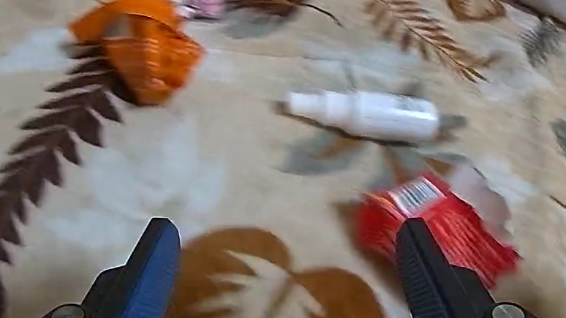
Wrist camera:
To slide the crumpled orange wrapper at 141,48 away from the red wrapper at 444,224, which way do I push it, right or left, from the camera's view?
left
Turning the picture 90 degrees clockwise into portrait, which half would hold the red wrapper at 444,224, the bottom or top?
bottom
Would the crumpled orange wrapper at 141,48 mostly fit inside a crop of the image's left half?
yes
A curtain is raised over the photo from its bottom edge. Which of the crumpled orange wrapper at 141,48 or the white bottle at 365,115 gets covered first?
the white bottle
